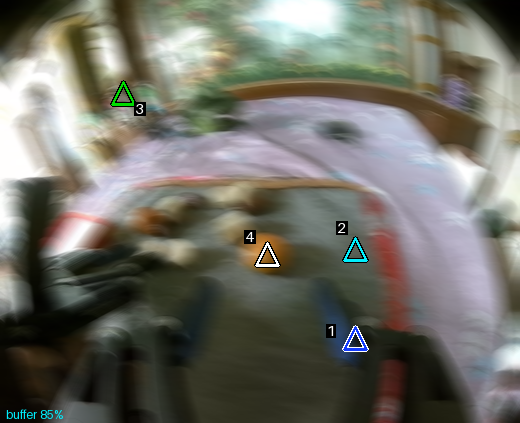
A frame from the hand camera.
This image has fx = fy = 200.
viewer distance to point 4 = 5.9in.
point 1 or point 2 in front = Point 1.
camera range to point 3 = 46.4in.
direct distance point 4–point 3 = 82.2in.
